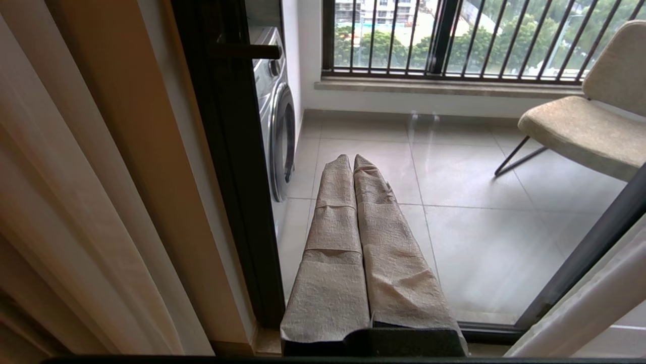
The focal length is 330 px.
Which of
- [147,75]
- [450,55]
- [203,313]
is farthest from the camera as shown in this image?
[450,55]

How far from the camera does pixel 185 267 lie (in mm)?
791

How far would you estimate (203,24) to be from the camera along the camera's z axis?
0.506m

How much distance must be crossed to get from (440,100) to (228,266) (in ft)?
5.534

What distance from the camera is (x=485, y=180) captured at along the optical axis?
5.705 feet

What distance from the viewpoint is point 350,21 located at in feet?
6.186

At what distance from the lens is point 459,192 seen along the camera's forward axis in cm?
167.9

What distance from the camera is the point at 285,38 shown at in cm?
137.0

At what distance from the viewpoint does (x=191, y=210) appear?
66.2 cm

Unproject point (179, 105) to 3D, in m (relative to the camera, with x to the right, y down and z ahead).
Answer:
(-0.239, -0.142, 0.543)

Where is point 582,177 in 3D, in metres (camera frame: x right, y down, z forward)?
(1.385, -0.076, 1.753)

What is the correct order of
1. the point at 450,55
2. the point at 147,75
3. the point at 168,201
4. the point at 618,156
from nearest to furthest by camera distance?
1. the point at 147,75
2. the point at 168,201
3. the point at 618,156
4. the point at 450,55

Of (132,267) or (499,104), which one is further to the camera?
(499,104)

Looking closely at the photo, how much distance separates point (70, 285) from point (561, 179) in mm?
2084

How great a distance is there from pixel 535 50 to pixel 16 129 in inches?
90.17

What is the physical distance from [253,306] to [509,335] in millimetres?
883

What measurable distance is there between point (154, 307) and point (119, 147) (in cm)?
33.7

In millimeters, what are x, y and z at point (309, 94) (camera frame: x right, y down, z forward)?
(-93, -604, 2063)

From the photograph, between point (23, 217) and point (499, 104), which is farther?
point (499, 104)

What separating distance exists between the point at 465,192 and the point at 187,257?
1398mm

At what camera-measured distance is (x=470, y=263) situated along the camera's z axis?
4.620 ft

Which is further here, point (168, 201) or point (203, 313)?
point (203, 313)

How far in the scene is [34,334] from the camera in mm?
705
